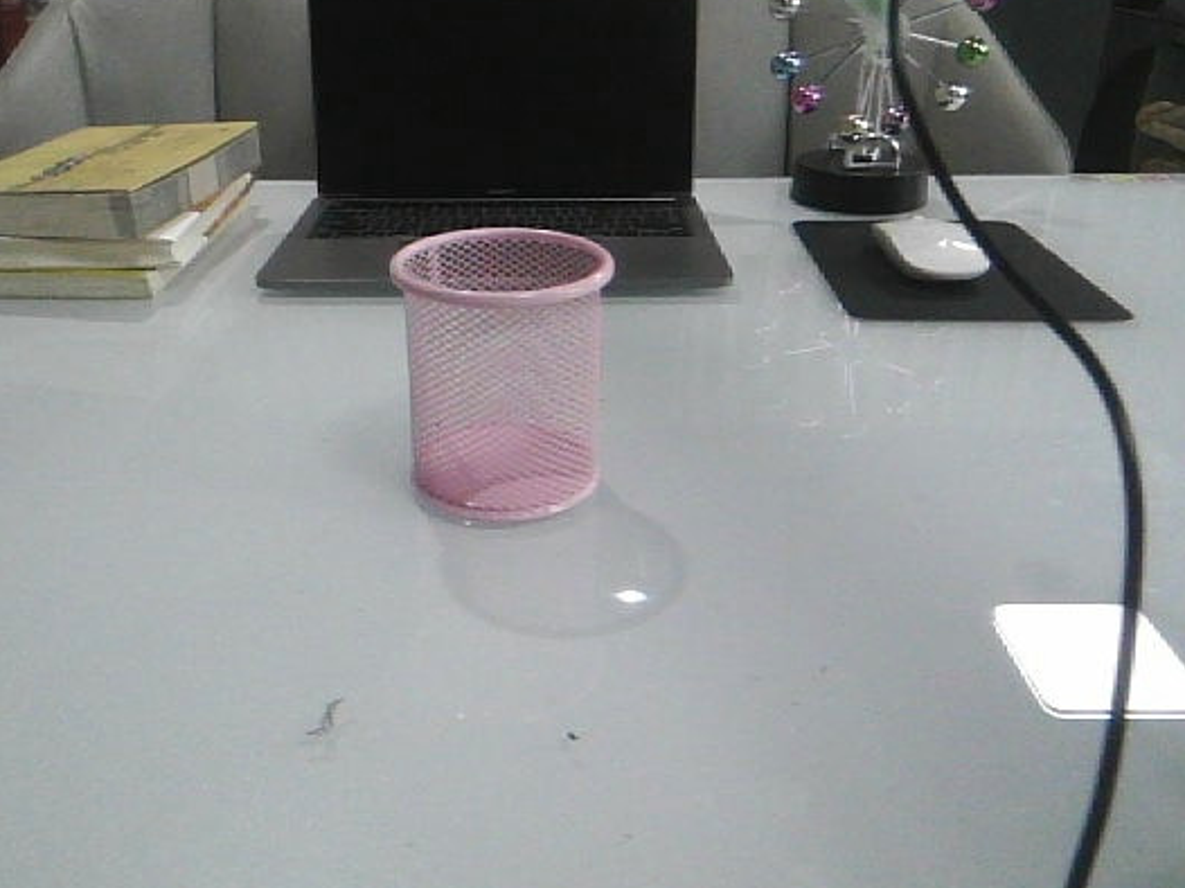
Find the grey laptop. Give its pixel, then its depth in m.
(517, 73), 0.865 m
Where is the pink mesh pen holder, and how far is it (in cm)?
(505, 318), 41.5 cm
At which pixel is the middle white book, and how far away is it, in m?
(161, 249), 0.697 m
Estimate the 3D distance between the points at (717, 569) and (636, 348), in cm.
22.0
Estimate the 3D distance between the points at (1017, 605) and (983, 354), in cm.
24.3
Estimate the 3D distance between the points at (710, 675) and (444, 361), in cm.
15.3
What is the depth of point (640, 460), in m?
0.500
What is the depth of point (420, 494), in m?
0.462
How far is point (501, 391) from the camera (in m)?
0.426
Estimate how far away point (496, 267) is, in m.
0.489
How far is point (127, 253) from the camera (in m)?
0.698
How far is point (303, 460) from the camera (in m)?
0.499
